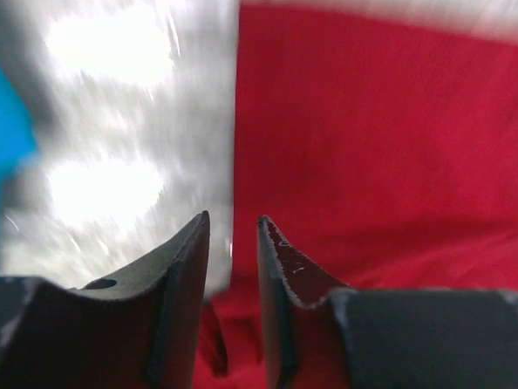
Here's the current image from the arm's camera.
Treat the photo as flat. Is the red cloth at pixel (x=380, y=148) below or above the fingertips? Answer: above
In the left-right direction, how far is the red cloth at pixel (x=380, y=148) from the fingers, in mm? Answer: right by 76 mm
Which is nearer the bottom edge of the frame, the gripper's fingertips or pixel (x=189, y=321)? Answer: pixel (x=189, y=321)
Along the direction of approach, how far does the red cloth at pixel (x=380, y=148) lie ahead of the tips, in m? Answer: 0.048 m
